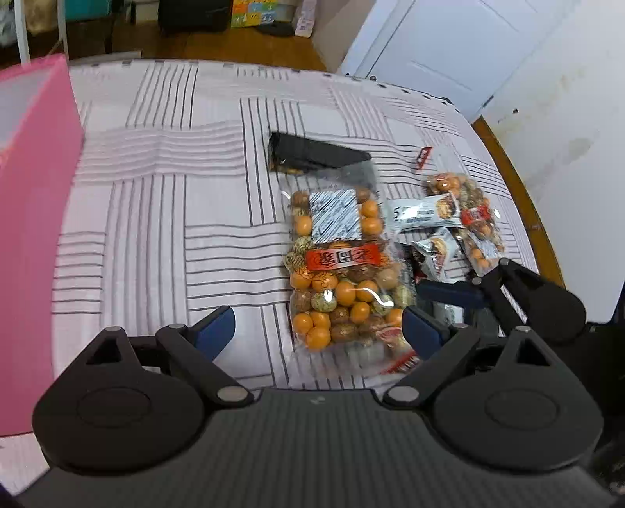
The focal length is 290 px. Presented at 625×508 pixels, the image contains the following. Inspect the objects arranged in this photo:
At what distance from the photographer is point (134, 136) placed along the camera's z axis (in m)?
0.254

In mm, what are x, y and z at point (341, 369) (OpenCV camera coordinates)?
(21, 105, 223)

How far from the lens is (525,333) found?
0.246 feet

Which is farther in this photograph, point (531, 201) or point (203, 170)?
point (531, 201)

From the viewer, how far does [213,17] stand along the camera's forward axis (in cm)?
106.2

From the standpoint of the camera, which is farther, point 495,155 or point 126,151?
point 495,155

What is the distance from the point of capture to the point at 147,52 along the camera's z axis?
37.05 inches

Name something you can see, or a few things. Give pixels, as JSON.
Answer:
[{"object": "clear snack bag", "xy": [339, 270]}]

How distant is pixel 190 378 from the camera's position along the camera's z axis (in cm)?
6.7

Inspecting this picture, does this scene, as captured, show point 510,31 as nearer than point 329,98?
No

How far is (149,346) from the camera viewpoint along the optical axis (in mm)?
83

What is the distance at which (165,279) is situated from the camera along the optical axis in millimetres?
209

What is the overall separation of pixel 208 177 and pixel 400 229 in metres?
0.201

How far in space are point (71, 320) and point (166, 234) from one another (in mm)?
113

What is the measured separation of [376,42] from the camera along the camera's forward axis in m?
1.060

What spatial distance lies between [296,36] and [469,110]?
1.144 m

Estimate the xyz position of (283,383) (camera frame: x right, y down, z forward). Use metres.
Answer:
(-0.024, 0.109, 0.204)

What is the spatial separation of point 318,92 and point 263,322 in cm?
33.2
